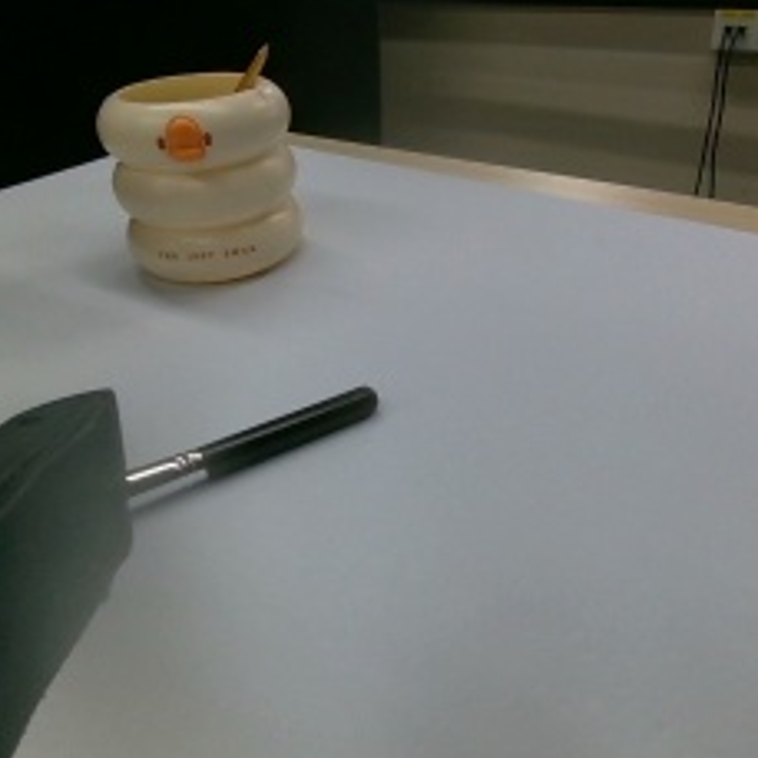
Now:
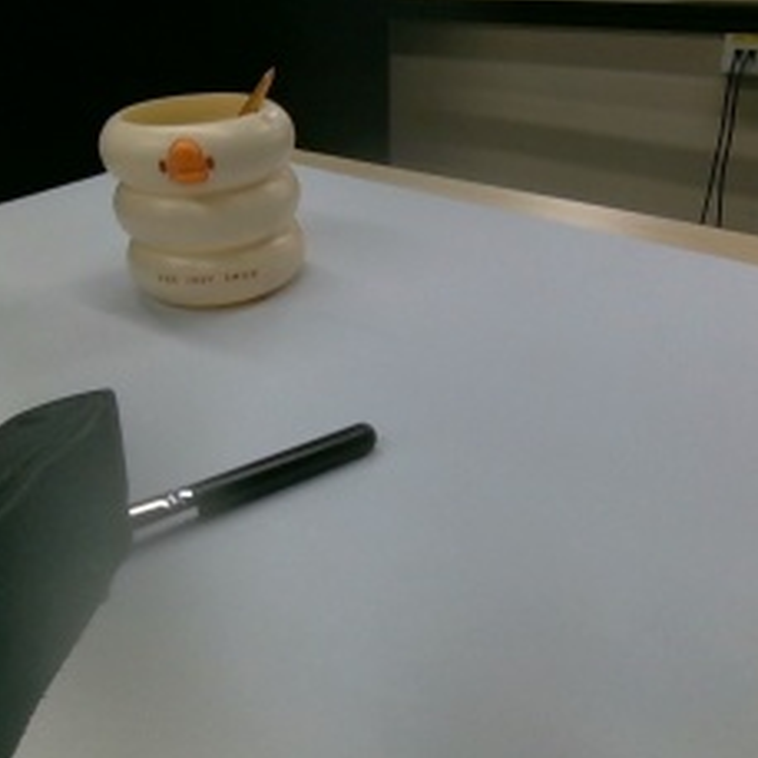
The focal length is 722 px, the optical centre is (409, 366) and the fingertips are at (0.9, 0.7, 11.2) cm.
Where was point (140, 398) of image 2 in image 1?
[143, 374]
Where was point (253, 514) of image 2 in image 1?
[260, 476]
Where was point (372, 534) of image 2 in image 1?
[376, 492]
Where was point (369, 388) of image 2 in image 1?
[369, 355]
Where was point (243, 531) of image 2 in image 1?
[250, 493]
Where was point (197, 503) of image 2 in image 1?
[206, 465]
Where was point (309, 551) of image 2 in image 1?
[315, 508]
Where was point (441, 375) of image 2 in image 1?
[440, 342]
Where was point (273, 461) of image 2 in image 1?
[277, 424]
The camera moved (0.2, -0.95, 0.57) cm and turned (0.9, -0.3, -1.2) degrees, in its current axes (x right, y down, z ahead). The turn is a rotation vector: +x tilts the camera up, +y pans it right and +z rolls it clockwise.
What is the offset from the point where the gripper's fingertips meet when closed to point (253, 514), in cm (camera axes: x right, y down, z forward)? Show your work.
In image 1: (260, 476)
Lens distortion: small
Corrected for the turn = (260, 476) rotated by (-0.9, 0.3, 1.2) degrees = (261, 484)
Parallax in y = 484 - 514 = -30 px
Pixels from centre = 484 - 366 = 118 px
Depth = (focal length * move down - pixels from centre * move ahead) / parallax = (722 * (-0.95) - 118 * 0.57) / (-30) = (-685.9 - 67.26) / (-30) = -753.16 / (-30) = 25.1 cm
Right of the camera = (x - centre x) * depth / focal length = (253 - 409) * 25.1 / 722 = -5.4 cm
Down from the camera = (y - centre y) * depth / focal length = (514 - 366) * 25.1 / 722 = 5.1 cm
From the fingertips = (right, down, depth) - fingertips = (-5.4, 5.1, 25.1) - (0.9, 0.7, 11.2) = (-6.3, 4.4, 13.9) cm
Would the fingertips close on that exact spot? no
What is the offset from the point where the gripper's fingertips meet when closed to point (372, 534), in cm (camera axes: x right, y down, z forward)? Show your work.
In image 1: (376, 492)
Lens distortion: small
Corrected for the turn = (376, 492) rotated by (-0.9, 0.3, 1.2) degrees = (377, 503)
Parallax in y = 503 - 534 = -31 px
Pixels from centre = 503 - 366 = 137 px
Depth = (focal length * move down - pixels from centre * move ahead) / parallax = (722 * (-0.95) - 137 * 0.57) / (-31) = (-685.9 - 78.09) / (-31) = -763.99 / (-31) = 24.6 cm
Right of the camera = (x - centre x) * depth / focal length = (372 - 409) * 24.6 / 722 = -1.3 cm
Down from the camera = (y - centre y) * depth / focal length = (534 - 366) * 24.6 / 722 = 5.7 cm
From the fingertips = (right, down, depth) - fingertips = (-1.3, 5.7, 24.6) - (0.9, 0.7, 11.2) = (-2.2, 5.0, 13.4) cm
Would the fingertips close on that exact spot? no
